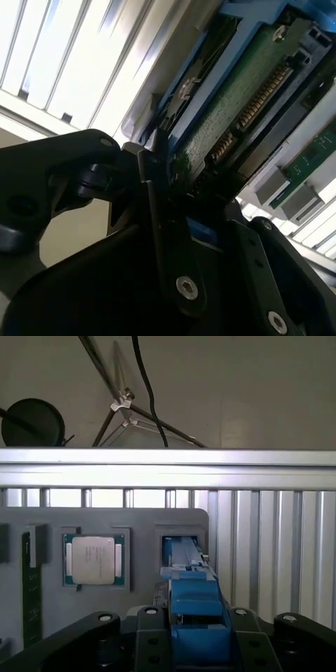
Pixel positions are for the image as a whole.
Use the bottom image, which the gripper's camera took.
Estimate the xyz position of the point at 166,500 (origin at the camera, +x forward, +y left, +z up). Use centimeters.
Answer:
(25.9, 0.2, 0.3)

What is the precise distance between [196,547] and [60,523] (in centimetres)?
12.9

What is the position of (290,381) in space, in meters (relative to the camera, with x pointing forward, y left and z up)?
(1.093, -0.481, 0.482)

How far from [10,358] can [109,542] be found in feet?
3.78

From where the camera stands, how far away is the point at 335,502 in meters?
0.27

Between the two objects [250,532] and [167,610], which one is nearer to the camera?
[167,610]

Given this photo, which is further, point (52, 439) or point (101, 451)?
point (52, 439)

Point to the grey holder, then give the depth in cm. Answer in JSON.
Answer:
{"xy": [93, 520], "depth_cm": 24.9}

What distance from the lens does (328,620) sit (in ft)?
0.86

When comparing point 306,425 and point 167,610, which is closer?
point 167,610

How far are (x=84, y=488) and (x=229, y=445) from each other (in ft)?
2.97

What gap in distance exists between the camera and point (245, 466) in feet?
0.86

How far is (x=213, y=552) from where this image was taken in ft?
0.85

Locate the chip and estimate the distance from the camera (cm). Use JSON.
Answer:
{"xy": [94, 561], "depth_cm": 23.7}

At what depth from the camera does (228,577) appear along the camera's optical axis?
0.26 m

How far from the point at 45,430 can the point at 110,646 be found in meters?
1.05

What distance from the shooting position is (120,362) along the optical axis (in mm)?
1066

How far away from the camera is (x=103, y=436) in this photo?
1.03 meters

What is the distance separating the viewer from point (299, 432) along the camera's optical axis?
109.0 cm
